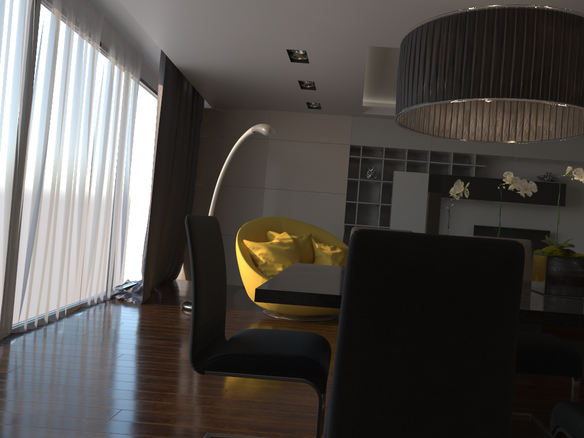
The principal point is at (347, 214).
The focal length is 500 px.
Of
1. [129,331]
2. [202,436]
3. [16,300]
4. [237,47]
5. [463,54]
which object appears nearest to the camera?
[463,54]

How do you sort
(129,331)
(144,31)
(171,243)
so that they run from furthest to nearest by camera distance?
(171,243) > (144,31) > (129,331)

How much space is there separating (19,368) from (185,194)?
3.97 m

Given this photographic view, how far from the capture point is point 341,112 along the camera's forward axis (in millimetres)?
6877

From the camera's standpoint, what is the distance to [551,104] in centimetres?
166

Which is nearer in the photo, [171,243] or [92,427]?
[92,427]

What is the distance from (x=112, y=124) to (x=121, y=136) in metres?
0.26

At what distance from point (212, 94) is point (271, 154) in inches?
45.0

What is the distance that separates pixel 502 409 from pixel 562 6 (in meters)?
3.02

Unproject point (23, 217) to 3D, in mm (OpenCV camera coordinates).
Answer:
(-2308, 25, 3573)

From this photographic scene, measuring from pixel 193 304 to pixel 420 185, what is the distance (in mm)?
5492

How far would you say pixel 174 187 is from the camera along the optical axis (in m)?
6.08

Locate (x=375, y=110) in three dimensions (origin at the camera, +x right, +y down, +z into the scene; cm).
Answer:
(39, -141, 684)

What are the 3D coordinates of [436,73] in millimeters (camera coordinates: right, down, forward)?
(309, -485, 1730)

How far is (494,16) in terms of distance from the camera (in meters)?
1.63

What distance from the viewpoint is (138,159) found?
605 cm

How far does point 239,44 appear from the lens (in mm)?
4475

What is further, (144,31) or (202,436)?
(144,31)

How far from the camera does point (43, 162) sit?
3.65 meters

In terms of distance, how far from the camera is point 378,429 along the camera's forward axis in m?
1.09

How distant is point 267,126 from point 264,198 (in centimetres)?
298

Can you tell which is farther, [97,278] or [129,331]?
[97,278]

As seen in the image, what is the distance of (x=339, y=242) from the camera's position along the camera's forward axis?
5900mm
